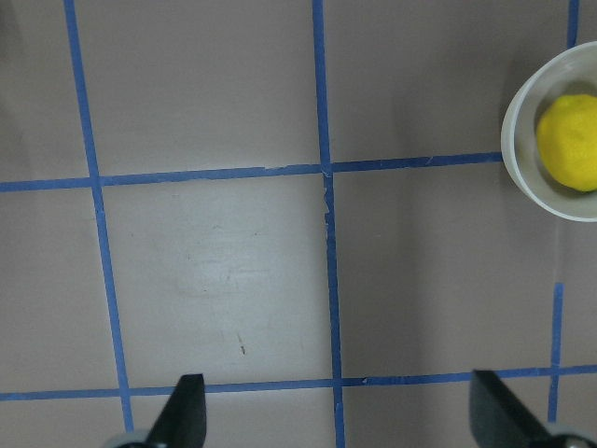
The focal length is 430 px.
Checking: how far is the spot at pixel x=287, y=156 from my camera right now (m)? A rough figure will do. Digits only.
0.44

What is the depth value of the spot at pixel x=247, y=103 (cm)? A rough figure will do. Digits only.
43

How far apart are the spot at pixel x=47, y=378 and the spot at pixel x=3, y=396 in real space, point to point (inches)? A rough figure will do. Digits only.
2

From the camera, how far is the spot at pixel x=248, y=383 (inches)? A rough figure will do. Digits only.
19

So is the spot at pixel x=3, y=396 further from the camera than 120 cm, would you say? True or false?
false

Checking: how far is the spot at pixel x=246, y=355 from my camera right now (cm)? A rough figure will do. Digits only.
48

